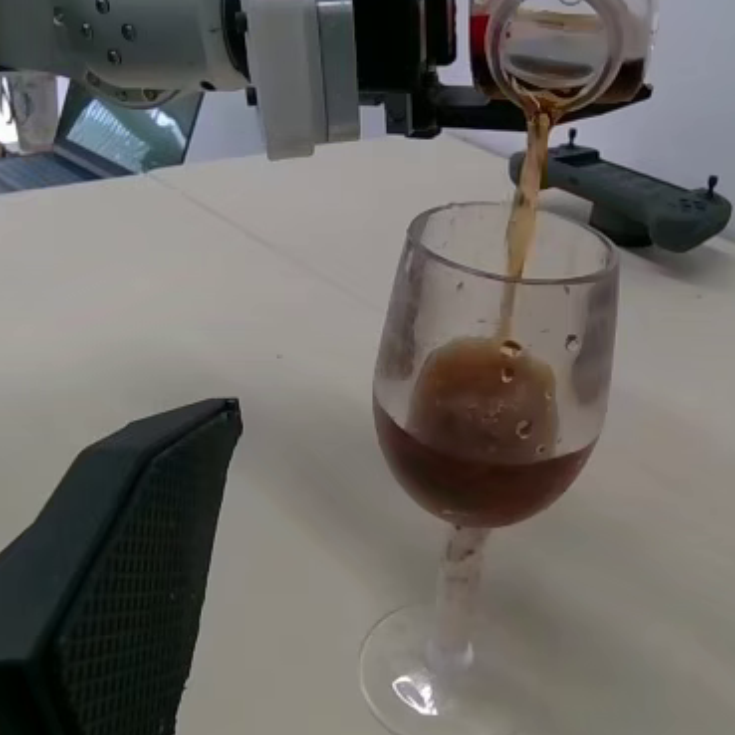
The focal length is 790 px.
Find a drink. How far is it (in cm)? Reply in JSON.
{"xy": [473, 457], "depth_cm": 22.6}
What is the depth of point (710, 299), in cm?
62.5
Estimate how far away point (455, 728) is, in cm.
27.0
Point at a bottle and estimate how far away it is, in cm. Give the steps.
Pixel: (562, 28)
Edges: (469, 34), (652, 34)
Size in pixels = 652 - 469 = 183 px
Physical size ≈ 5.7 cm
Depth = focal length × physical size / size in pixels = 790 × 5.7 / 183 = 24.6 cm
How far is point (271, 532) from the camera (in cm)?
34.4
